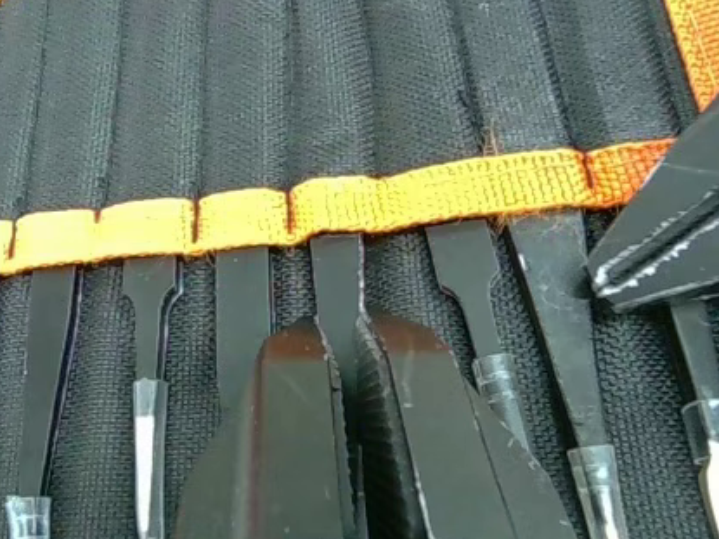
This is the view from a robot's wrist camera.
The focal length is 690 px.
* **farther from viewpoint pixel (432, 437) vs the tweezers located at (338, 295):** the tweezers located at (338, 295)
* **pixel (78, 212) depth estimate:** 11 centimeters
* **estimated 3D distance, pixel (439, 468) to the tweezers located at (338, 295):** 5 centimeters
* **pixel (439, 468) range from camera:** 6 centimeters
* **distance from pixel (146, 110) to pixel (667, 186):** 8 centimeters
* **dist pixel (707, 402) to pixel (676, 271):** 2 centimeters
